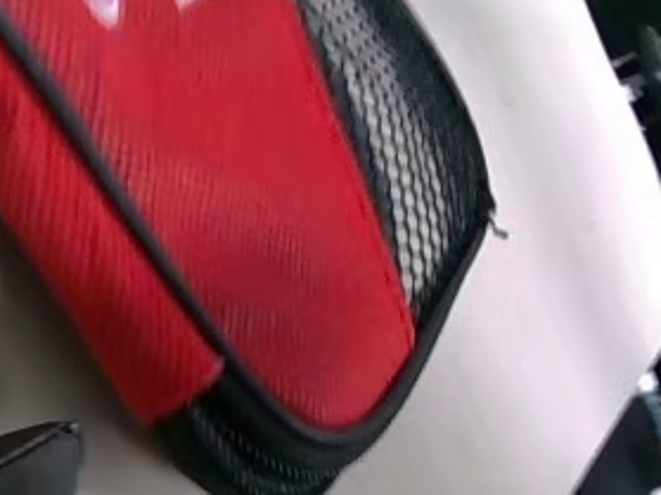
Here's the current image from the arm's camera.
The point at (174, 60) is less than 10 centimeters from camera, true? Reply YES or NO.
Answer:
NO.
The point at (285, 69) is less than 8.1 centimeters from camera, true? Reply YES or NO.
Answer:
NO.
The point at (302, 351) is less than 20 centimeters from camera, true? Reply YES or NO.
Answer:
YES.
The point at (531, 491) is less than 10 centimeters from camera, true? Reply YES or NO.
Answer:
NO.
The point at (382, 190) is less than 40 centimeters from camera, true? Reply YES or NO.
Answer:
YES.
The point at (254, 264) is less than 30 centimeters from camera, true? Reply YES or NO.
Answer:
YES.
